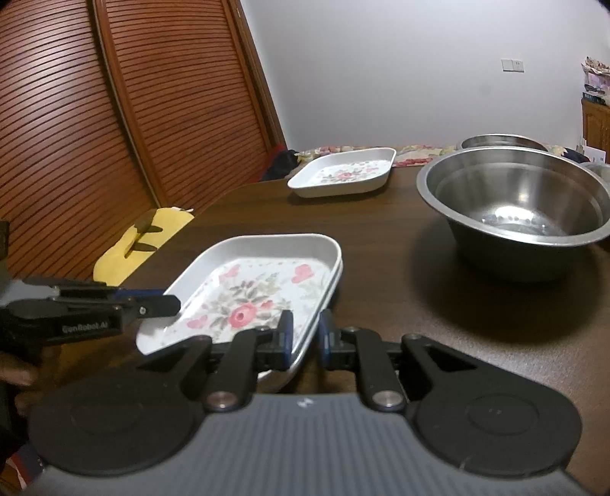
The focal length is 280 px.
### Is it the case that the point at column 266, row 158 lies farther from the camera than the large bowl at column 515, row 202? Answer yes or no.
yes

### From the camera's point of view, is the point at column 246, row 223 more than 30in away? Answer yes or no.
no

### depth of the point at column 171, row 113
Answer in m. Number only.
0.852

